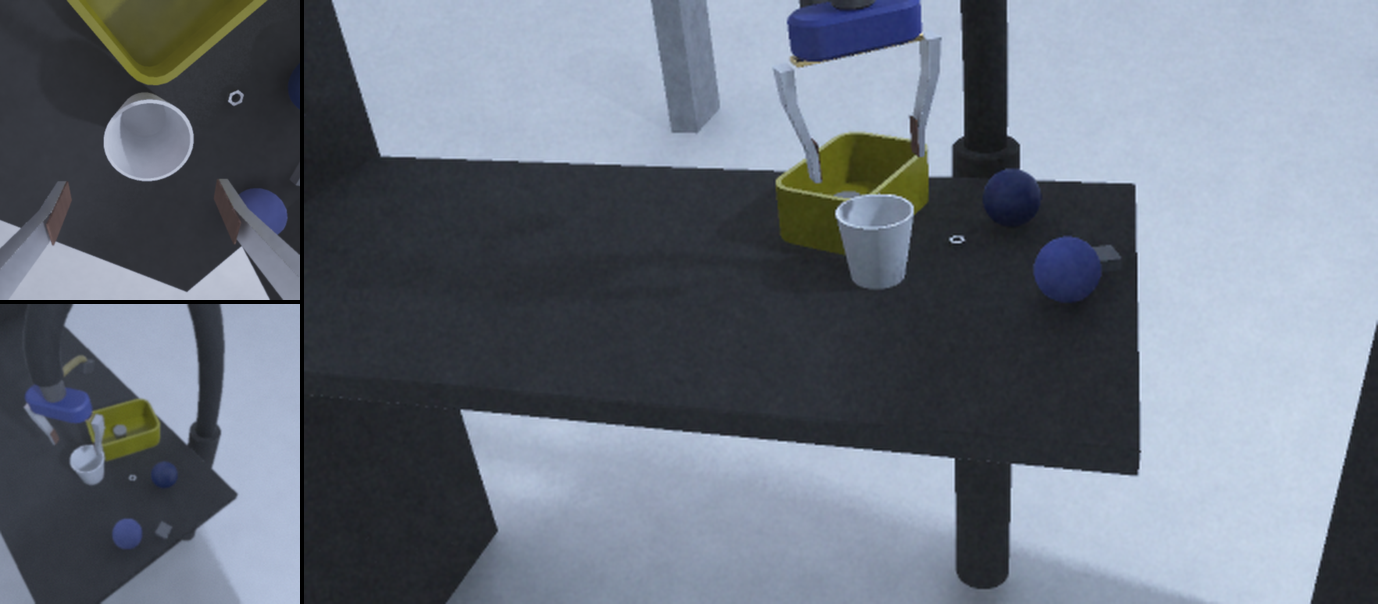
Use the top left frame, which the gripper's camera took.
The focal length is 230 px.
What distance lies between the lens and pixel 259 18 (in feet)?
0.797

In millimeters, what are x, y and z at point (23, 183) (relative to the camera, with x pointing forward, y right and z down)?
(312, -178, 47)

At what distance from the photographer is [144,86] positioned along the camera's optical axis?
10.42 inches

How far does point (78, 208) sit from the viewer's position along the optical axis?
0.340 metres

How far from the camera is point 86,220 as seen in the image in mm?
352

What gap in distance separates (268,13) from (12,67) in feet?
0.908

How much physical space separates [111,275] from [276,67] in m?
1.695

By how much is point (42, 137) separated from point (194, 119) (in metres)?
0.194

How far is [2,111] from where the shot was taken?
0.866 feet

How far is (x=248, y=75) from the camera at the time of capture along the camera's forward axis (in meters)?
0.269

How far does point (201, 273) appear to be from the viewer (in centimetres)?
43.0

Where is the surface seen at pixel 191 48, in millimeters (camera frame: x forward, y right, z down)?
(202, 36, -89)

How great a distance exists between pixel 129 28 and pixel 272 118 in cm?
20.4

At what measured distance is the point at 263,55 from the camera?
0.853 feet

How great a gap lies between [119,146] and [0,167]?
180 millimetres

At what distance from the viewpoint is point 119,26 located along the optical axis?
232 millimetres

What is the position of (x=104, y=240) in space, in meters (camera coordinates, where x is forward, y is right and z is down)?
(0.374, -0.076, 0.149)
